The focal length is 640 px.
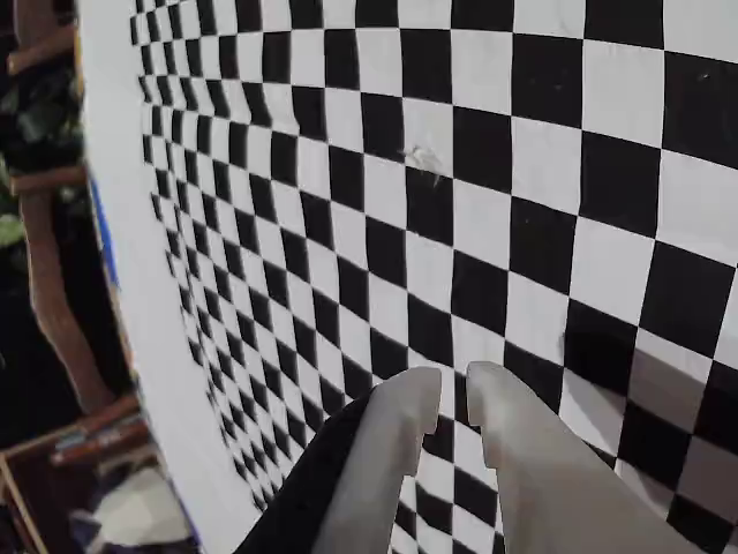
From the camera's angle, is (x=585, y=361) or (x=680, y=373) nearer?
(x=680, y=373)

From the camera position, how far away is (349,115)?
196mm

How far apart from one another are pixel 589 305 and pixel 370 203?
84 mm

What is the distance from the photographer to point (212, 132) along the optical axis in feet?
0.926

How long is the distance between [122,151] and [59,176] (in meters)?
0.403

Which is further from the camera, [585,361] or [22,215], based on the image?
[22,215]

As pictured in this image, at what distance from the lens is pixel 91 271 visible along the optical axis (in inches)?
36.72

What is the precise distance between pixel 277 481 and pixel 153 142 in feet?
0.738

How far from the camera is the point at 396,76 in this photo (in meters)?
0.173

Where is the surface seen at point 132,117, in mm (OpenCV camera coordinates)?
(-197, -108, 389)

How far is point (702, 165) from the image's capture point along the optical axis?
11.1 cm

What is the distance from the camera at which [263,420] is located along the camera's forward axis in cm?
34.7

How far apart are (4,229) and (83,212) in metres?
0.166

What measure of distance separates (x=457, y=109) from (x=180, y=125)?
0.700ft

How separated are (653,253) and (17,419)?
1.215m

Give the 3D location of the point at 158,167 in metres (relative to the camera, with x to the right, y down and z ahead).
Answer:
(-0.161, -0.065, 0.364)

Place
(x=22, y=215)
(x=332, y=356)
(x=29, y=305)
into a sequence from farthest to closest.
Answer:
(x=29, y=305)
(x=22, y=215)
(x=332, y=356)

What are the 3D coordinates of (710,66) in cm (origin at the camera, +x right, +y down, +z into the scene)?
(5.7, -3.9, 10.2)

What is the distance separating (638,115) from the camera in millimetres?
120

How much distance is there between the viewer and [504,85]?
14.4cm

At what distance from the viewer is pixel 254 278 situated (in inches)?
11.46

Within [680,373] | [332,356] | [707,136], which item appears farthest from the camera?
[332,356]

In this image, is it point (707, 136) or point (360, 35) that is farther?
point (360, 35)
